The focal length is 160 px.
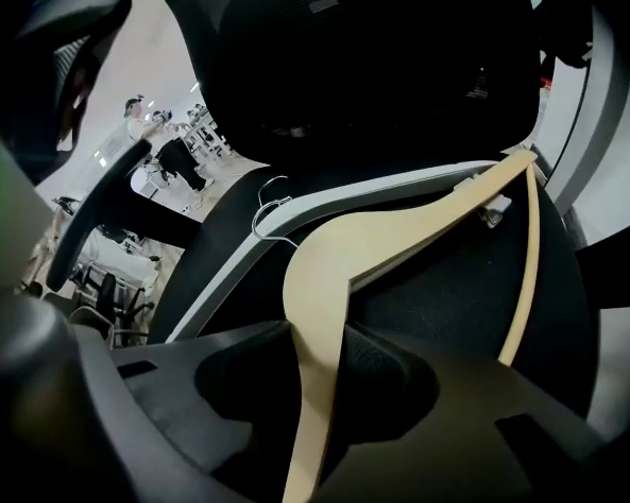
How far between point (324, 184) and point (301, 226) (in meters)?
0.07

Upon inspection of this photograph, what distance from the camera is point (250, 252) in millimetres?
151

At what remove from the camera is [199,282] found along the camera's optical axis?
0.582ft

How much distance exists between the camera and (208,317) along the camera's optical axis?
14.1 cm

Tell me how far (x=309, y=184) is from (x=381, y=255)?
145mm

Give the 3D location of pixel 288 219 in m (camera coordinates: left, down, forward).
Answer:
(0.025, -0.031, 0.150)

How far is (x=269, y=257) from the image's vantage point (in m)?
0.15

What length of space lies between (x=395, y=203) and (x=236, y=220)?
0.20 meters

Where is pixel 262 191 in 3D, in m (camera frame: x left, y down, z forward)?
(0.080, -0.092, 0.231)

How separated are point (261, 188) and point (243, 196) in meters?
0.04

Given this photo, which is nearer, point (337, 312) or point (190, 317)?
point (337, 312)

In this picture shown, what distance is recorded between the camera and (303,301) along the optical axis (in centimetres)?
10.3

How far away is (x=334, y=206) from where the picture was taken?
14.3 cm

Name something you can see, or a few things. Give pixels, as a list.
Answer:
- wooden hanger (401, 232)

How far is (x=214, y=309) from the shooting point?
0.468 feet

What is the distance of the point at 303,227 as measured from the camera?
0.15 m
